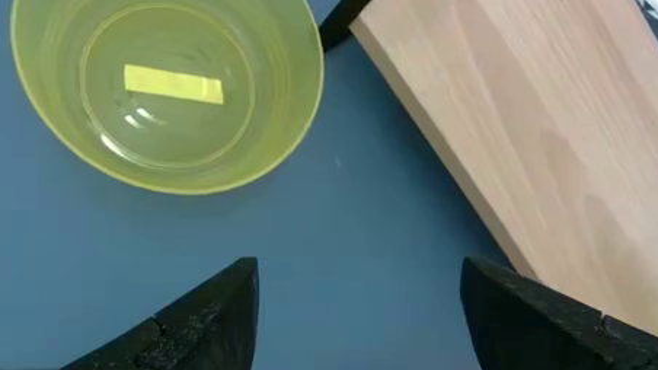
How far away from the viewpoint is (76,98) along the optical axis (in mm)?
209

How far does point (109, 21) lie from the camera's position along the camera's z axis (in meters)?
0.221

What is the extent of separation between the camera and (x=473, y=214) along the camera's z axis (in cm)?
29.3

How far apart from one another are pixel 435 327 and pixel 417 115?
0.117 meters

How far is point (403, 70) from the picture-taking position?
0.787 feet

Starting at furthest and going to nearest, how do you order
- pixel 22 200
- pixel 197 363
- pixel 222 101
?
pixel 222 101, pixel 22 200, pixel 197 363

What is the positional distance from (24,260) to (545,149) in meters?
0.271

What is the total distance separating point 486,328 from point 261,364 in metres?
0.155

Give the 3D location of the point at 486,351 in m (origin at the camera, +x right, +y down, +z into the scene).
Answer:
(0.031, 0.033, 0.093)

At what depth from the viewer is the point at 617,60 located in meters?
0.315

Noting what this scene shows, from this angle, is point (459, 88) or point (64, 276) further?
point (459, 88)

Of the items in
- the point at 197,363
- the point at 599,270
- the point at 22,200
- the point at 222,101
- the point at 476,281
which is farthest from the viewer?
the point at 599,270

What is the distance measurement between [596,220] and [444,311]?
108 mm

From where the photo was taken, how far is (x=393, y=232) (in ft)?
0.866

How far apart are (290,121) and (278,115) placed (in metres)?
0.013

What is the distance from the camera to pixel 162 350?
0.205 ft

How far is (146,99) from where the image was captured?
22.3 centimetres

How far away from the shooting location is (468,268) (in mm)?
104

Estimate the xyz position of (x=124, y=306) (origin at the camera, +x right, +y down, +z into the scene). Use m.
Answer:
(-0.091, 0.054, 0.204)

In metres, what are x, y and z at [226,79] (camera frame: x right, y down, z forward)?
(-0.052, -0.054, 0.240)

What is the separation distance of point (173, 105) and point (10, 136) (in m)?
0.070

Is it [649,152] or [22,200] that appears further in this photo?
[649,152]

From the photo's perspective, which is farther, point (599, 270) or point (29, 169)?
point (599, 270)
